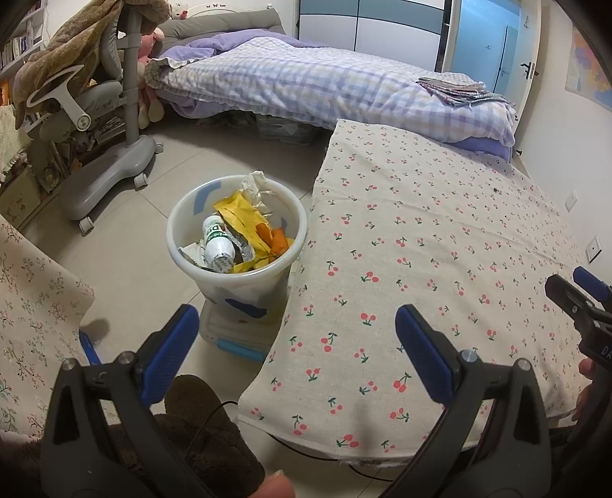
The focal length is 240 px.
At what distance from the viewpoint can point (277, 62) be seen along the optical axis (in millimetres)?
659

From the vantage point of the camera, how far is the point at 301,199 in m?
0.795

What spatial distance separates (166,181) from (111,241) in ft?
1.148

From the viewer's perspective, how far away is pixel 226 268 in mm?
266

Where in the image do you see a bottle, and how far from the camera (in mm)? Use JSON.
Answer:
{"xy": [217, 245], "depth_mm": 273}

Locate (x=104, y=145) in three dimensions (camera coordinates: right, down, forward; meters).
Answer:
(-1.218, -0.608, 1.029)

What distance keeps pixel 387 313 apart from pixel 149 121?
1649 mm

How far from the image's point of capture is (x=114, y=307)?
1.626ft

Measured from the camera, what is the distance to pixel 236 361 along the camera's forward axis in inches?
17.71

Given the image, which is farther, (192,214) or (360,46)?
(360,46)

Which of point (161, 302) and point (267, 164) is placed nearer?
point (161, 302)

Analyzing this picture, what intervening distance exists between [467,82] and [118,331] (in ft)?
7.446

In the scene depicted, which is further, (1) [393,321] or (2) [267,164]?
(2) [267,164]

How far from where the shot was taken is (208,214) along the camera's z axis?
362 millimetres

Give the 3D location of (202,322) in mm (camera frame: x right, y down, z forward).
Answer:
(-170, 146, 383)

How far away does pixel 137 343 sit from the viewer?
0.445 meters

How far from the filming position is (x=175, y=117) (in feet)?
4.226

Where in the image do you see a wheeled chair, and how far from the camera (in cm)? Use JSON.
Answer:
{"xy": [111, 153], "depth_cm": 85.3}

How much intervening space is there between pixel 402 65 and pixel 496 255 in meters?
1.448

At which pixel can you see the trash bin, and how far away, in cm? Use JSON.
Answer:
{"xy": [237, 264], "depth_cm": 28.8}
